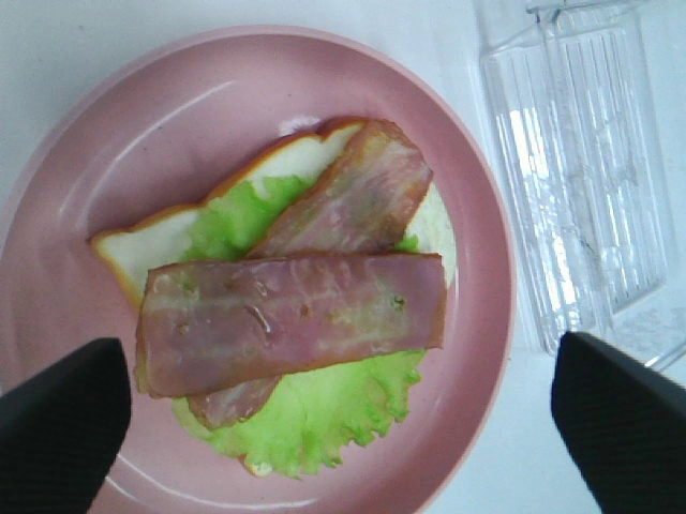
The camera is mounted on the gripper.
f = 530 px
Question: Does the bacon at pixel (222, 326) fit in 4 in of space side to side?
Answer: Yes

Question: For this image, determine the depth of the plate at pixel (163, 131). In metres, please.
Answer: About 0.194 m

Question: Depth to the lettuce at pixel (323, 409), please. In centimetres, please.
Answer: About 20.8 cm

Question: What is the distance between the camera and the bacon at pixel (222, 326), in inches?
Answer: About 7.0 in

